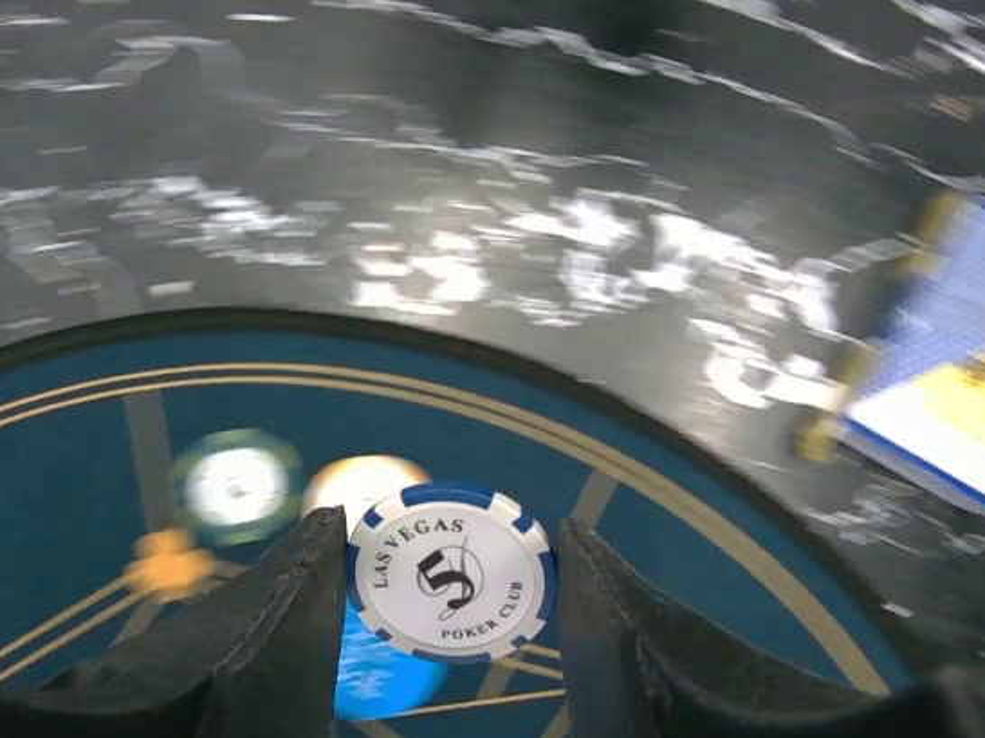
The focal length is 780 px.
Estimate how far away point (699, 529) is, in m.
0.276
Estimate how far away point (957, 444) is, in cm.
26.1
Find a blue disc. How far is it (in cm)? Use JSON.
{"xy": [376, 664], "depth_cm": 27.2}
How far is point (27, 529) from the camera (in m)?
0.277
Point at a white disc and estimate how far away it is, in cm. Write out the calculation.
Position in the image: (237, 484)
Edges: (178, 495), (301, 478)
Size in pixels = sqrt((301 - 178)^2 + (495 - 478)^2) = 124 px
Physical size ≈ 4.4 cm
Distance = focal length * physical size / size in pixels = 780 * 4.4 / 124 = 27.7 cm
